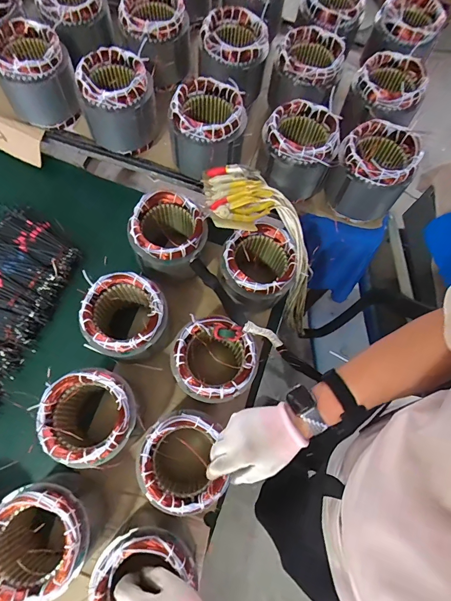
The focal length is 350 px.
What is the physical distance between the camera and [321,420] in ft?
1.55

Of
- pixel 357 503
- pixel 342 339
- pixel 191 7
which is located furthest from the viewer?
pixel 342 339

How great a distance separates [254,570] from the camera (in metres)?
1.38

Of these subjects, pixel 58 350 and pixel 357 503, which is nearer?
pixel 357 503

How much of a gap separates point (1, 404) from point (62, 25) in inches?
33.21

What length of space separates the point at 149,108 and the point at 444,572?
867 millimetres

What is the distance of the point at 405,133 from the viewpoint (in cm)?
68.9

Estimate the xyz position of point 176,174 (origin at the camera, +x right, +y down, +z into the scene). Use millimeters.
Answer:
(-114, -293, 803)

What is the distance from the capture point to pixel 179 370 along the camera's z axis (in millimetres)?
594

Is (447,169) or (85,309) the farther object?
(447,169)

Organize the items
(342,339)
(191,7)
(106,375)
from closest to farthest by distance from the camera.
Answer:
(106,375) < (191,7) < (342,339)

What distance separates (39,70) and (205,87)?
34.3 cm

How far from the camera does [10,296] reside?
725 millimetres

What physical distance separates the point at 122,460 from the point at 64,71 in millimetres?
830

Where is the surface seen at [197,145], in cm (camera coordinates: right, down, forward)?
(-5.7, -30.9, 69.0)

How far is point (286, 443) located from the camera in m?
0.48

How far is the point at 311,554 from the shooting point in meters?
0.56

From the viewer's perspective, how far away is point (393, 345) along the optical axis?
482 mm

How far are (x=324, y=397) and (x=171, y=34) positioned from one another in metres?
0.84

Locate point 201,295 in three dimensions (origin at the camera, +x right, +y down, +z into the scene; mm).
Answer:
(-56, -11, 799)

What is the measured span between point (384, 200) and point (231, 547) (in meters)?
1.42

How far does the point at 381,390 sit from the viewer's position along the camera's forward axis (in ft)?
1.51
